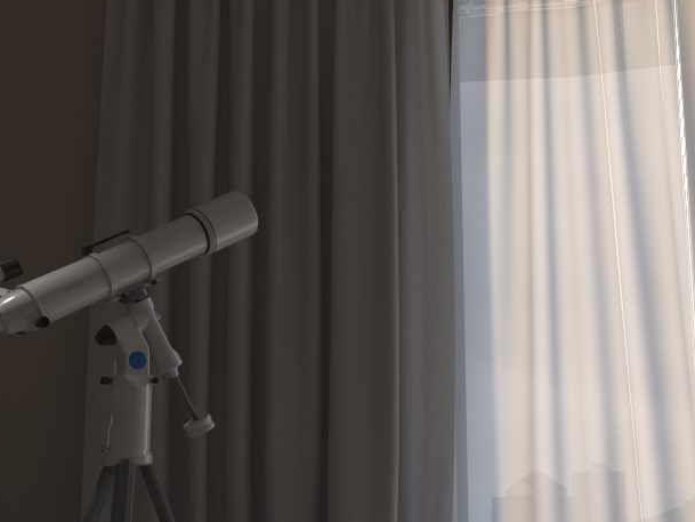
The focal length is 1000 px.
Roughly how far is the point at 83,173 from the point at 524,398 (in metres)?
1.50

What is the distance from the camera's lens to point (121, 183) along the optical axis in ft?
10.2

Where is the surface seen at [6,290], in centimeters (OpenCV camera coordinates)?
(-71, 6, 228)

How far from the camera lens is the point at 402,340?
2974 millimetres

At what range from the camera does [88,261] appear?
2.32 m

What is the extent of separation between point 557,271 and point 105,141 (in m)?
1.40

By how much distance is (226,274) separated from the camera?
304 centimetres

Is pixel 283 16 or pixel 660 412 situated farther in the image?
pixel 283 16

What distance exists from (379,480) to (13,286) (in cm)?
125

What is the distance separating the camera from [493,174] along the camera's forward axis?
3.10 m

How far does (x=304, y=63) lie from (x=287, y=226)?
53 centimetres

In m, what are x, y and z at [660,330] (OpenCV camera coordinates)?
(0.93, 0.21, 2.91)

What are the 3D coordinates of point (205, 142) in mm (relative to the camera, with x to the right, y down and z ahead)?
(-405, -346, 3059)

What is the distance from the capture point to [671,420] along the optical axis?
285 cm

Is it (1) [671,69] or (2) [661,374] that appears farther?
(1) [671,69]

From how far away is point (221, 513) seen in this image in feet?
9.36

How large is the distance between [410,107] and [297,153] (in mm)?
368

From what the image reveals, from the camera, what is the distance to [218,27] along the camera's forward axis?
10.4 feet

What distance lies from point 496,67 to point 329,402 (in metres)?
1.18

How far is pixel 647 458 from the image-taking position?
115 inches
